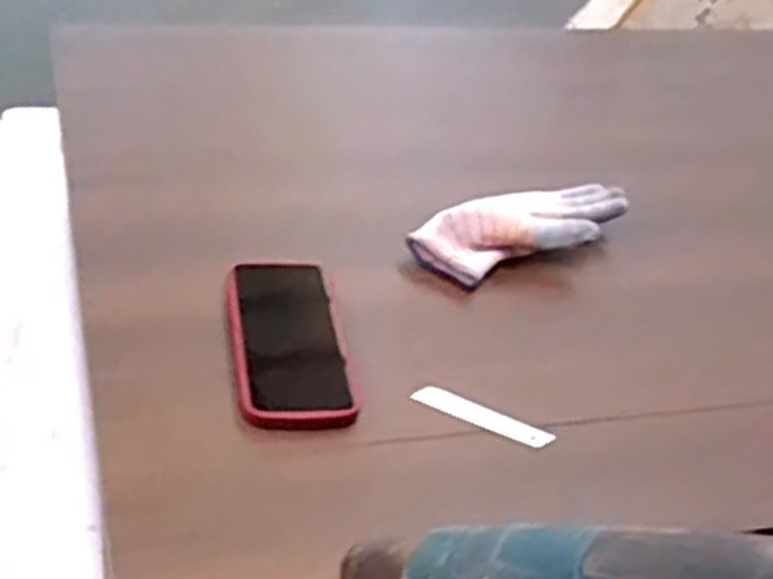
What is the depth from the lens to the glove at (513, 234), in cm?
76.8
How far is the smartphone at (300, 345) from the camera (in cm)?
66.4
